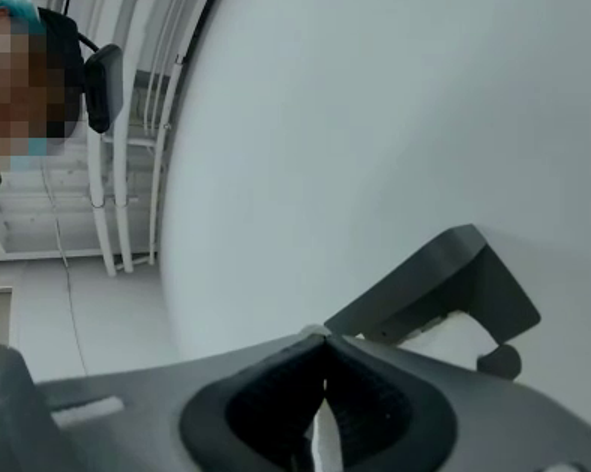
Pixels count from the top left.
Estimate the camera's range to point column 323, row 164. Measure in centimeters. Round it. 31
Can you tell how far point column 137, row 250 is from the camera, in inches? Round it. 108
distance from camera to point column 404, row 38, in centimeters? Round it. 19
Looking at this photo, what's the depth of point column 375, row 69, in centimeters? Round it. 23
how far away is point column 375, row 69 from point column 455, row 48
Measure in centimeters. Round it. 10
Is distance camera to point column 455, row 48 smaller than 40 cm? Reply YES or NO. YES.
